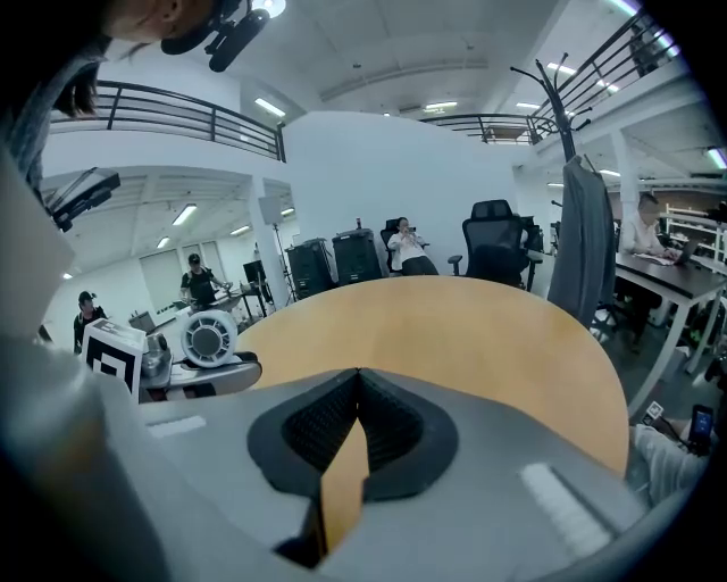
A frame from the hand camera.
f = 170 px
What distance separates the surface at 328,342 from the camera?
[1] 0.36m
[2] 0.11m
[3] 0.20m
-> 1
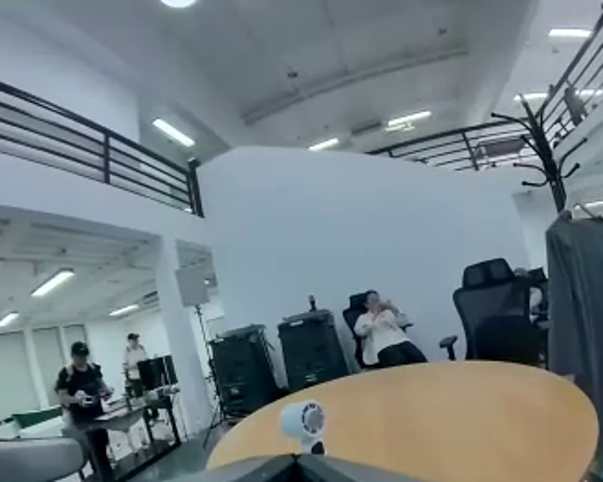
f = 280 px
What distance separates the surface at 136,312 from the camera?
[1] 4.27m
[2] 7.12m
[3] 11.85m
[4] 2.56m
-> 1
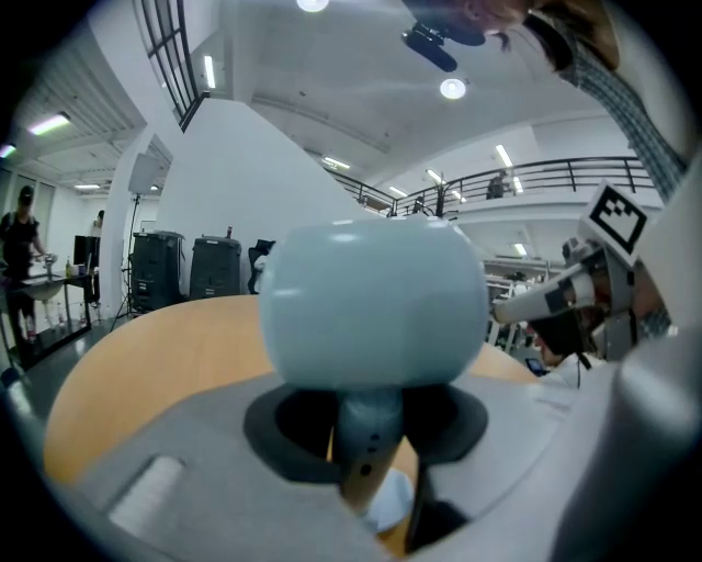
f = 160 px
What distance separates the surface at 383,144 from the camera?
[1] 5.78m
[2] 3.88m
[3] 2.60m
[4] 8.61m
-> 2
